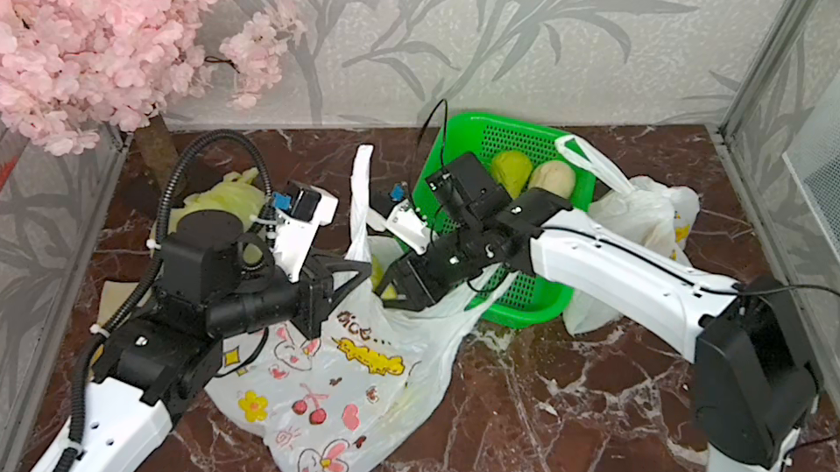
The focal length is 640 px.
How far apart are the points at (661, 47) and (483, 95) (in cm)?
32.4
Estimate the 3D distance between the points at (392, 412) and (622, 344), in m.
0.372
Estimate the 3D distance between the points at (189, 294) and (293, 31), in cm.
45.0
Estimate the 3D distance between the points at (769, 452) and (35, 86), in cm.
79.2
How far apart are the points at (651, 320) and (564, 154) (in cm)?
40.3
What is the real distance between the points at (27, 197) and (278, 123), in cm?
45.4
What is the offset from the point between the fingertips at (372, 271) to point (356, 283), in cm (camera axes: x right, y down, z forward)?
-1.7, 1.0, -1.3
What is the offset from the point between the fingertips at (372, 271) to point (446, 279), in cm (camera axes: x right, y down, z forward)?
8.4, 1.6, 5.0
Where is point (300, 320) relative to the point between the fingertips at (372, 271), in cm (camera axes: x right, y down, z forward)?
-6.8, 3.8, -6.9
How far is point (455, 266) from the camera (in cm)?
73.8
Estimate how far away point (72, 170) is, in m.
1.129
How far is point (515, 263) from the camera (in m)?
0.649
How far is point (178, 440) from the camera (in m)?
0.866
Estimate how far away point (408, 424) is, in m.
0.823
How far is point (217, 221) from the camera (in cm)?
57.2
